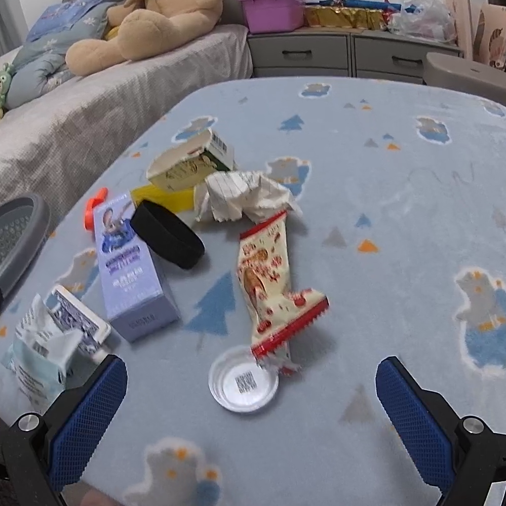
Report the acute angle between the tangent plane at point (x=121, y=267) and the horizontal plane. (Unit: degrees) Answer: about 2°
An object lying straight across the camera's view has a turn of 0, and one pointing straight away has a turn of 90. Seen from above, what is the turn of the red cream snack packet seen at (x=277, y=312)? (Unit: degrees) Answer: about 79°
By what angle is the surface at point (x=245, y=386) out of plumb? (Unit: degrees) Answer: about 87°
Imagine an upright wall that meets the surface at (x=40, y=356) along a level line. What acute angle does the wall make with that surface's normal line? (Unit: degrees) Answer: about 17°
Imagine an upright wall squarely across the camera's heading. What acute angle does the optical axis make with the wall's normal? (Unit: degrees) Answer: about 46°
